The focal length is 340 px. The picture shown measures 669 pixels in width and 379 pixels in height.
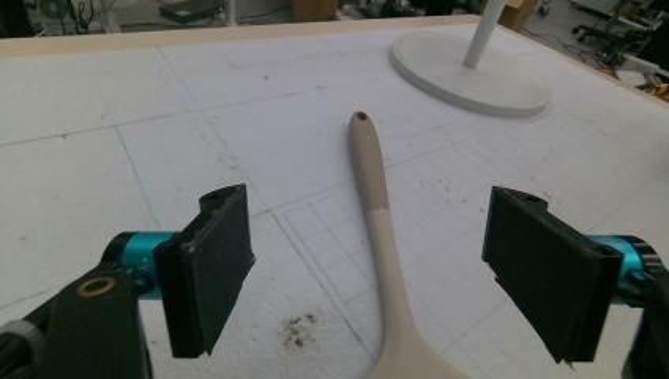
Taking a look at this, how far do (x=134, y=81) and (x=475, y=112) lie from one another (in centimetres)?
34.4

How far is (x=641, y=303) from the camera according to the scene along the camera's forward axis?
0.07 m

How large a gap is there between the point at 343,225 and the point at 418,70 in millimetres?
258

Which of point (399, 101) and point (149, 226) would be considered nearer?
point (149, 226)

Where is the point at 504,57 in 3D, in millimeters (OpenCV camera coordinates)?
(243, -189, 488)

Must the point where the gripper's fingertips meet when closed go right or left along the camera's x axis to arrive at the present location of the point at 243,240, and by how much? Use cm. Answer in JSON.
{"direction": "left", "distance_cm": 3.5}

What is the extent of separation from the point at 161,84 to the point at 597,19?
483.6 centimetres

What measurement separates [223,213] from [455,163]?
255mm

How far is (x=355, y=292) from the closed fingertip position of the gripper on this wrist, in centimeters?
9.5

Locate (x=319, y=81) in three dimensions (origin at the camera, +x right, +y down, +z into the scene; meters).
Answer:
(-0.016, -0.116, 0.368)

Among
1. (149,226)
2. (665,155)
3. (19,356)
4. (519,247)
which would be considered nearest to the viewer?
(19,356)

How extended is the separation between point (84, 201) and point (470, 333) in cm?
23.9

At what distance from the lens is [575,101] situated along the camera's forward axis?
0.45 meters

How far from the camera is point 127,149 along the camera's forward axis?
244 mm

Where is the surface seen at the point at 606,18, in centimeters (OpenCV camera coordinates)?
(287.7, -181.4, 359.7)

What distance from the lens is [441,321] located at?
0.19 m

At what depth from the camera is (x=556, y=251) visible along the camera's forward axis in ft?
0.24

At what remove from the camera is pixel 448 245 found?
23.0cm

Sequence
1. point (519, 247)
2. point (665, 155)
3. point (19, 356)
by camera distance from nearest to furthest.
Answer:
1. point (19, 356)
2. point (519, 247)
3. point (665, 155)

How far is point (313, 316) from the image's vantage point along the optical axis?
0.18 meters

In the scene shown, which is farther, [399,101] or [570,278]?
[399,101]

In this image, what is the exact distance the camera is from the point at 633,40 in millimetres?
3100

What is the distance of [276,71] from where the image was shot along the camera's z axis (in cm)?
36.8

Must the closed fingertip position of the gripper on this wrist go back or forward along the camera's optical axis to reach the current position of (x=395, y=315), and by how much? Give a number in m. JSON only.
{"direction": "forward", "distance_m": 0.068}

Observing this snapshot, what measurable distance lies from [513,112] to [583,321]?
0.36 meters

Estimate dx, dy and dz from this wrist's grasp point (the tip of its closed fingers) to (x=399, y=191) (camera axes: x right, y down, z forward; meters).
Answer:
(0.040, -0.006, 0.148)

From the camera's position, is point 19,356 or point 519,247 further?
point 519,247
